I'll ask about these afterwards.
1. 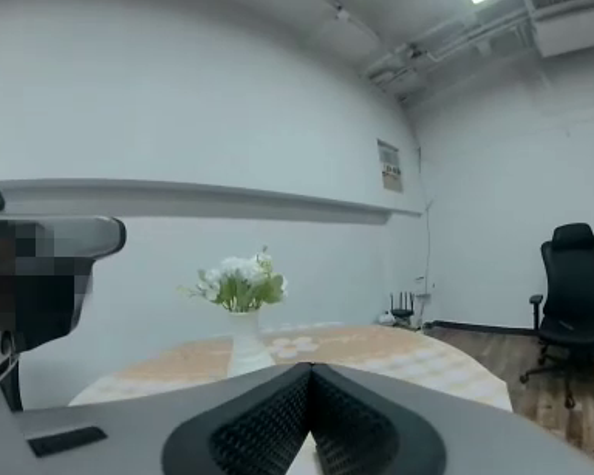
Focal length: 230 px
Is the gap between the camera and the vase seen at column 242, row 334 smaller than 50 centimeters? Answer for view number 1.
yep

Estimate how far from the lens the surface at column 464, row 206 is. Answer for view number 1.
Depth: 222 centimeters.

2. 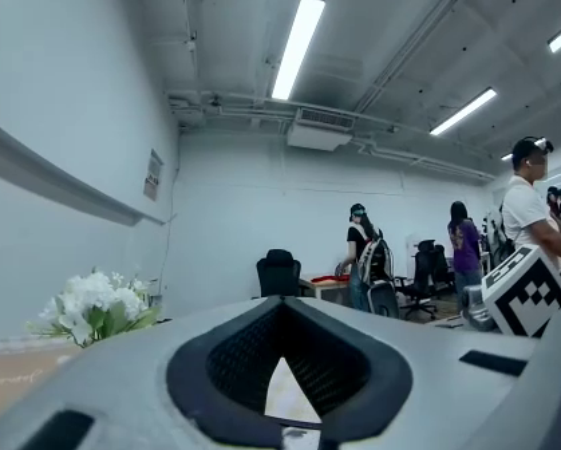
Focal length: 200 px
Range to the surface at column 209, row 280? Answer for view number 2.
It's about 271 centimeters away.

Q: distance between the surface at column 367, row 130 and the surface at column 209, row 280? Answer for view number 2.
Close to 357 centimeters.

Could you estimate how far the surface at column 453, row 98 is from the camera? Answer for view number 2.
Close to 253 centimeters.

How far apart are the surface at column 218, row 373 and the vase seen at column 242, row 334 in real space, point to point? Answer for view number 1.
26 centimeters or so.

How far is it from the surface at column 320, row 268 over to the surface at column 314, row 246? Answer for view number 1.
They're about 17 centimeters apart.

